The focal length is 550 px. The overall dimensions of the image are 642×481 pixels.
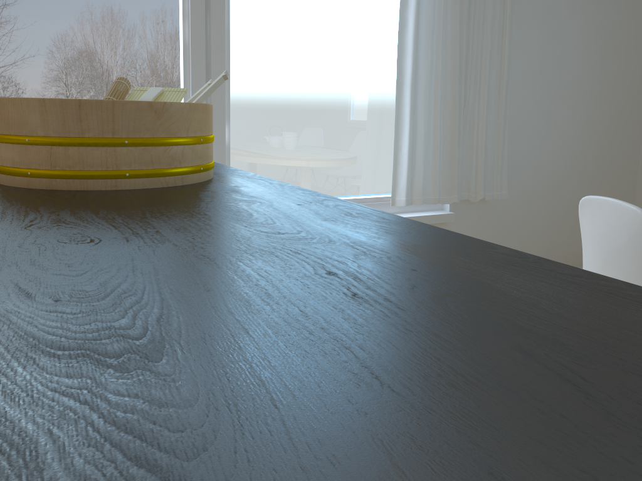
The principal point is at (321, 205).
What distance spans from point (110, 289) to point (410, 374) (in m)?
0.23

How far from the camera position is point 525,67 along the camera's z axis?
10.6ft

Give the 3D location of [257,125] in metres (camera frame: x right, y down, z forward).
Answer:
(-0.30, -0.37, 2.60)

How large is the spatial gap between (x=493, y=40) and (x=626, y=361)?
9.76 feet

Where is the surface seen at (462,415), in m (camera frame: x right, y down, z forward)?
(0.06, 0.09, 0.24)

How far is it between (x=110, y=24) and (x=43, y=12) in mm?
242

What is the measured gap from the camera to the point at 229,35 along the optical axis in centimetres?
245

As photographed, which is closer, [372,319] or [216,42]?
[372,319]

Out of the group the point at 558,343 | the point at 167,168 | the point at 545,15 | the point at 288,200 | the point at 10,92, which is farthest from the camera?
the point at 545,15

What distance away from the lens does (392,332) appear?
0.32m

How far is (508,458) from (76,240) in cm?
45

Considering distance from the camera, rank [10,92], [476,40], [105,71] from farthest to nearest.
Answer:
[476,40], [105,71], [10,92]

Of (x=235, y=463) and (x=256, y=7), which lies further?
(x=256, y=7)

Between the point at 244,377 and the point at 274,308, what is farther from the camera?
the point at 274,308

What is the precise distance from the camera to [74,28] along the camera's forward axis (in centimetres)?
218

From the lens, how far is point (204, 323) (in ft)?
1.09

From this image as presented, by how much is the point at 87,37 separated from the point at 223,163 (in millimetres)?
748

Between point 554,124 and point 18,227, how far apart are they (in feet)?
11.1

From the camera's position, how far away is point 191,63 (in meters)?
2.38

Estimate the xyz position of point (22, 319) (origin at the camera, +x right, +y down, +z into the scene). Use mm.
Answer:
(-178, 68, 330)

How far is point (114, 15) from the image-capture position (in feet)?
7.33

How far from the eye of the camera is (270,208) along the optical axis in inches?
28.8

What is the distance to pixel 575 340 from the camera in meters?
0.32
